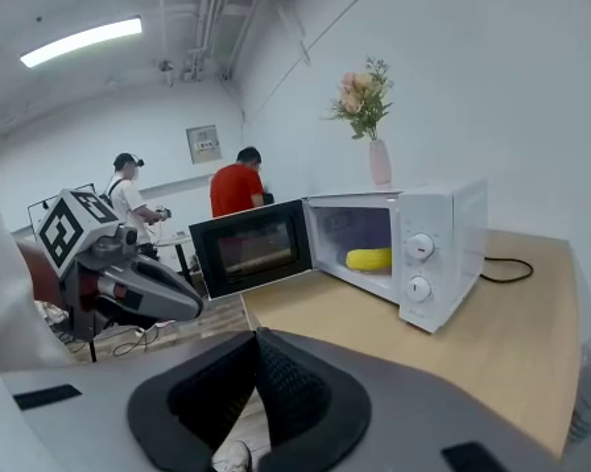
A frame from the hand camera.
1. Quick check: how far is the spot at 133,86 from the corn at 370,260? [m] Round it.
3.4 m
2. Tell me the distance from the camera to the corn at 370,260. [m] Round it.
0.5 m
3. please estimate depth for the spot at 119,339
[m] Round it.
1.3 m
